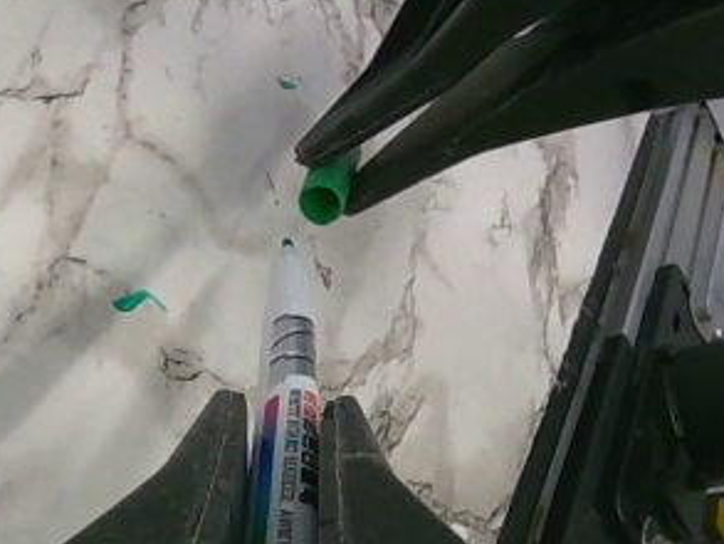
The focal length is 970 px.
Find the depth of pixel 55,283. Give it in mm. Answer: 204 millimeters
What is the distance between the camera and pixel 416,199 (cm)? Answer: 34.0 centimeters
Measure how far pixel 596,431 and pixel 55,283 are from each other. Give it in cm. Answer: 26.4 centimeters
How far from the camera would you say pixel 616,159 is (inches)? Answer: 20.9 inches
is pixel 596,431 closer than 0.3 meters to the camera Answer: No
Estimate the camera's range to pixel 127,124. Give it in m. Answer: 0.236 meters
